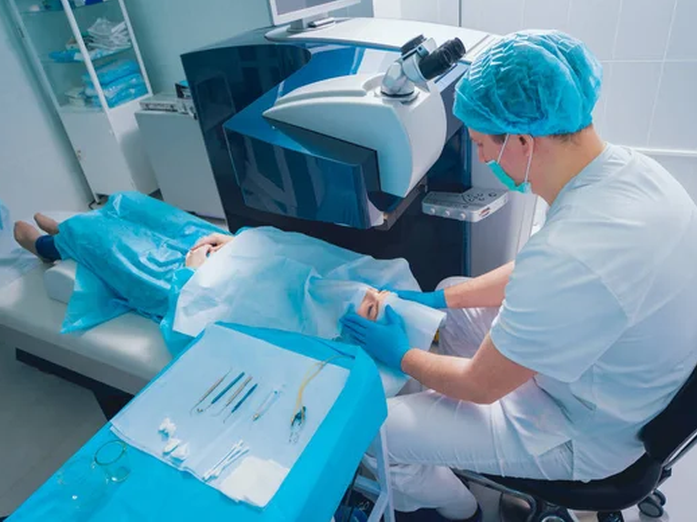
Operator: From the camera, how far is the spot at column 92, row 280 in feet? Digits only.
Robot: 6.0
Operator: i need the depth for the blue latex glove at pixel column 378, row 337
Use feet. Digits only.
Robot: 4.4
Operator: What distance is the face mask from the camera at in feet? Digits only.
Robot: 4.0
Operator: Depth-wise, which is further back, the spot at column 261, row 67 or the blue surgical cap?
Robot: spot at column 261, row 67
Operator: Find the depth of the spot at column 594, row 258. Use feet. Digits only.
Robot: 3.3
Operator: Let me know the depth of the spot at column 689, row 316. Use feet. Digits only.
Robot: 3.5
